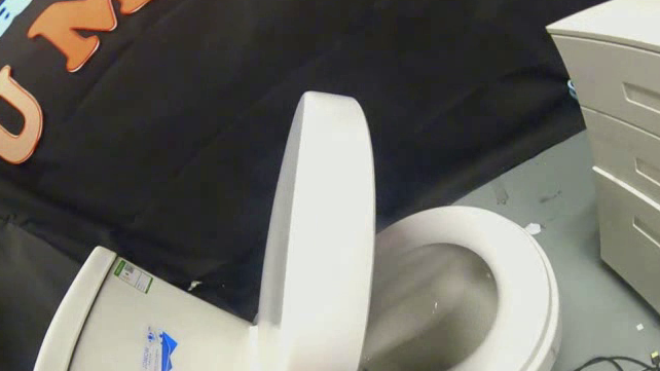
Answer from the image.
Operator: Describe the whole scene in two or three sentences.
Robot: A white toilet with its lid raised stands in front of a black cloth backdrop, with stickers on its tank. A white drawer unit is on the right, on a grey floor with small bits of debris and a dark cable. Orange letters are visible on the backdrop at the upper left.
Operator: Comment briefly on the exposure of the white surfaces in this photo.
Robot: Bright, partly washed out
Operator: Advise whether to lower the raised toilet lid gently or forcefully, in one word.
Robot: Gently
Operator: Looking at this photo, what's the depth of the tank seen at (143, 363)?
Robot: 341 mm.
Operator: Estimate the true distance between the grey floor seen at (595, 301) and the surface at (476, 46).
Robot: 796 mm
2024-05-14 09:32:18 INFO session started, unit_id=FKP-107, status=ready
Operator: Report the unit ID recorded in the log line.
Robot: FKP-107
